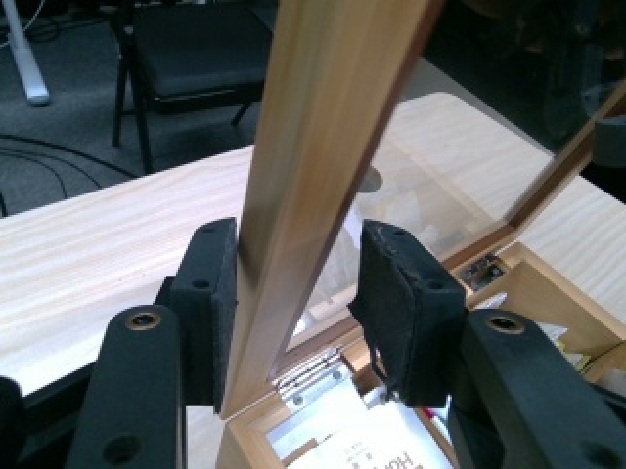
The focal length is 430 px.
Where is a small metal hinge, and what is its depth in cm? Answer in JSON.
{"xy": [313, 378], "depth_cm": 20.1}
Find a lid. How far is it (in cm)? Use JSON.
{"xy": [345, 71], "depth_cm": 6.4}
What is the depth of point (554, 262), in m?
0.381
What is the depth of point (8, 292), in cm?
29.0
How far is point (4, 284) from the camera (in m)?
0.293
